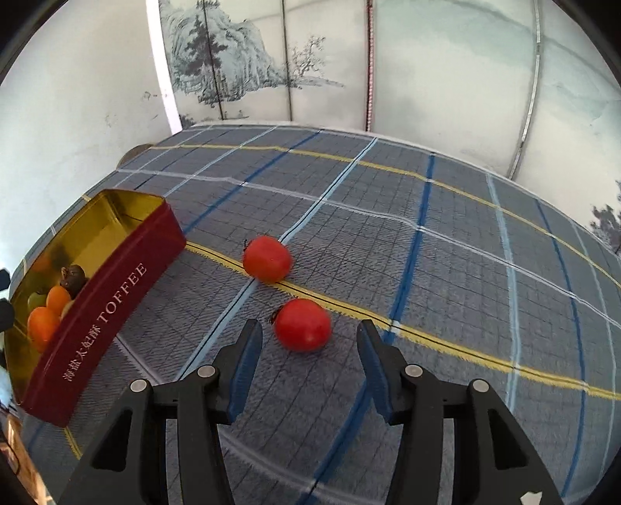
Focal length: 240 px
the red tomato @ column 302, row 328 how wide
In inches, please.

It's about 1.3 inches across.

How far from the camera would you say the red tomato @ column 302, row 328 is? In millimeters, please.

125 millimeters or so.

